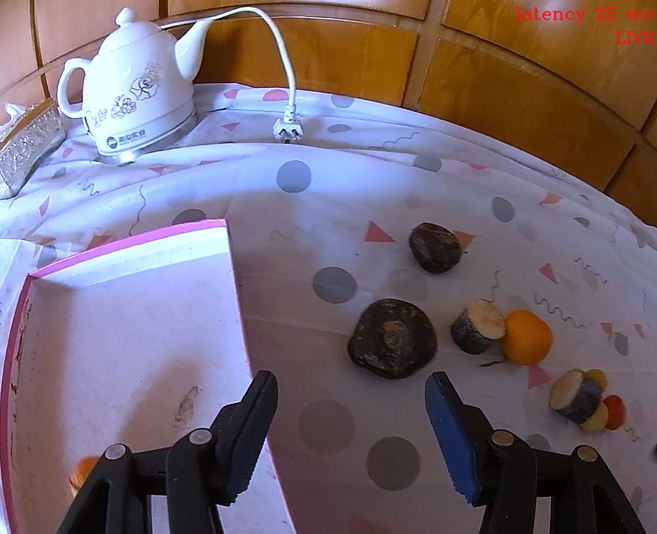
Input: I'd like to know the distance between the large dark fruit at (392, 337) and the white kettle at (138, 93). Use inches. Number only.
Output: 13.9
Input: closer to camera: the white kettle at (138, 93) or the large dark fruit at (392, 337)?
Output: large dark fruit
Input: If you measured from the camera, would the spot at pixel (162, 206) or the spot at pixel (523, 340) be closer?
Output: spot at pixel (523, 340)
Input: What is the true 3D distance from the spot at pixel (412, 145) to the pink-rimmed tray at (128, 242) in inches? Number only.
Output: 12.4
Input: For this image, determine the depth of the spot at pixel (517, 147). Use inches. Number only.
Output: 14.5
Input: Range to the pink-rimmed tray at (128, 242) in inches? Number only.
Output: 7.3
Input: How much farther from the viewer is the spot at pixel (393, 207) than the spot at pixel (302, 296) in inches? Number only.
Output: 2.8
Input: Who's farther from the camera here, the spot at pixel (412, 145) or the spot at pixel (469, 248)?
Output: spot at pixel (412, 145)
